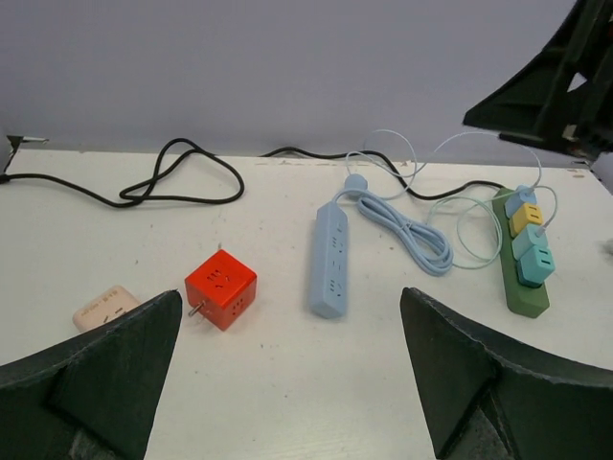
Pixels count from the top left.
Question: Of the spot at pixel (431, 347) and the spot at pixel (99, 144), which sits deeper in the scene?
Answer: The spot at pixel (99, 144).

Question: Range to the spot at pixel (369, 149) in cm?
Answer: 73.2 centimeters.

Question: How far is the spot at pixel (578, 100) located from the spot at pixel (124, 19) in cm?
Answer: 53.8 centimeters.

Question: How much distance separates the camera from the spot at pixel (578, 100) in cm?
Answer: 28.1 centimeters.

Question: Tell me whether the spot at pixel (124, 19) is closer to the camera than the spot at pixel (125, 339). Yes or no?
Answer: No.

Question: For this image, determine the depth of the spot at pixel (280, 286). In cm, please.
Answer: 49.4 centimeters.

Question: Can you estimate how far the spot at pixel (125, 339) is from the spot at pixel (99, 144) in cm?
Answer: 64.8 centimeters.

